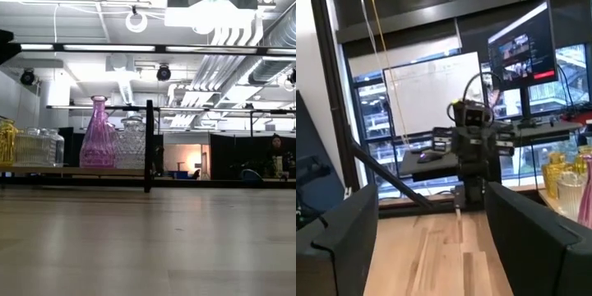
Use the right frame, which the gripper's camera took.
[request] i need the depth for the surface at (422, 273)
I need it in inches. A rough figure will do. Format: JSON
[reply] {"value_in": 20}
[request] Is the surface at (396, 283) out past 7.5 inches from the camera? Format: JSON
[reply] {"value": true}
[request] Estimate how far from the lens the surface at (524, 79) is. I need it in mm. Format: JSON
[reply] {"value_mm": 1329}
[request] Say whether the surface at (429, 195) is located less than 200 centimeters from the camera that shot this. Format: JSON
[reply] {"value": true}
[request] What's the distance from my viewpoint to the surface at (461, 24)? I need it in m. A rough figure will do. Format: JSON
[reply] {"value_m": 3.19}
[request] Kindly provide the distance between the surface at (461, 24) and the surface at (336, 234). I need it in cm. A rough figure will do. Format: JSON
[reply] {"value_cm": 347}
